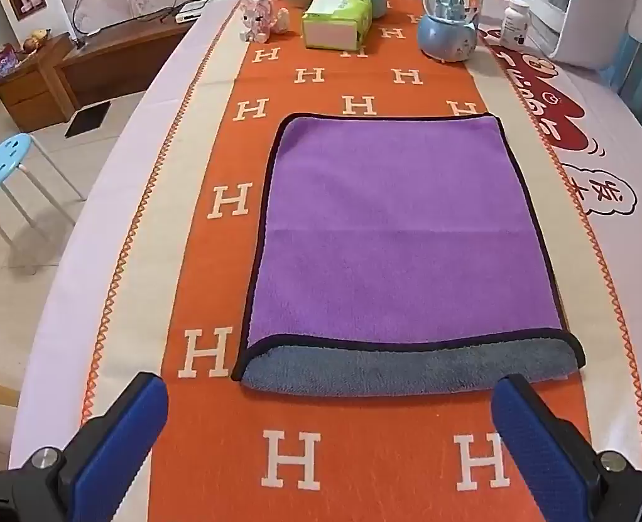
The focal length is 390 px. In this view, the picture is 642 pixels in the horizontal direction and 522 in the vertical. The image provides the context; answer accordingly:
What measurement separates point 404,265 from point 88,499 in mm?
323

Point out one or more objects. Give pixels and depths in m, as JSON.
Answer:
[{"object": "runner", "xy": [365, 500], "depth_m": 0.247}, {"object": "tissue box", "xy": [336, 21], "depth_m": 0.552}, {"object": "towel", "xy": [406, 244], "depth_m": 0.366}]

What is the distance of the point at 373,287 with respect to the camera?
34.2 centimetres

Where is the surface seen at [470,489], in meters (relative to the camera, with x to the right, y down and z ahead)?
(0.114, 0.175, 0.243)

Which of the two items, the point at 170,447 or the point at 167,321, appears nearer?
the point at 170,447

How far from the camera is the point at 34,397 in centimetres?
29.8

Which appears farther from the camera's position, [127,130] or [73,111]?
[73,111]

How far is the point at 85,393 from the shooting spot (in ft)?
0.990

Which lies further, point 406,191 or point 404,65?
point 404,65

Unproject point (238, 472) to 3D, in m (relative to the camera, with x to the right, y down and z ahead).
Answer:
(-0.065, 0.164, 0.264)

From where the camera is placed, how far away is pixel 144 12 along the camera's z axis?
1.874 m

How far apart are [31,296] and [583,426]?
1743 millimetres

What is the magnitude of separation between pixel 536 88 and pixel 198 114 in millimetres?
546

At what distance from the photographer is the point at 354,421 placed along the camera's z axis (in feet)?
0.928

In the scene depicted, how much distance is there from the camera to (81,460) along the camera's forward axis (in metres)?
0.065

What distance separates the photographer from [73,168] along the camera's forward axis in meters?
1.667

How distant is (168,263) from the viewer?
1.236ft

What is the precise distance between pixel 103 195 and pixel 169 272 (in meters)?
0.178
